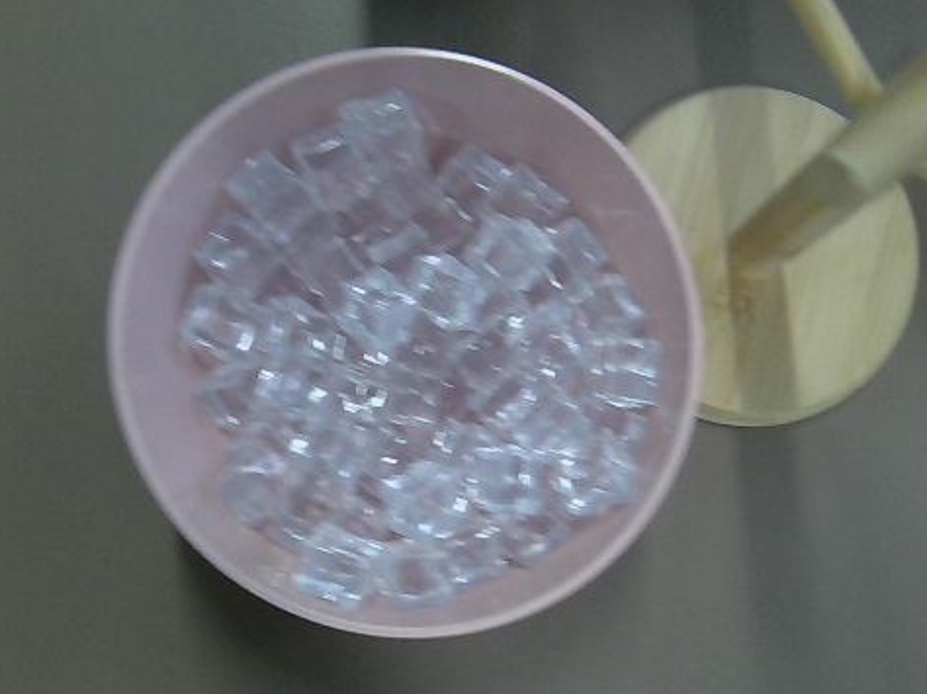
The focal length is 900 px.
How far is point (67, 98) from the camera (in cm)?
40.7
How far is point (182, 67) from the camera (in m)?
0.409
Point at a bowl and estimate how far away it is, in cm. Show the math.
Pixel: (470, 100)
Endpoints: (108, 342), (701, 342)
Apparent size = 701 - 108 = 593 px
True size ≈ 19.9 cm
Depth = focal length × true size / apparent size = 900 × 19.9 / 593 = 30.2 cm
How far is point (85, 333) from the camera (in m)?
0.400
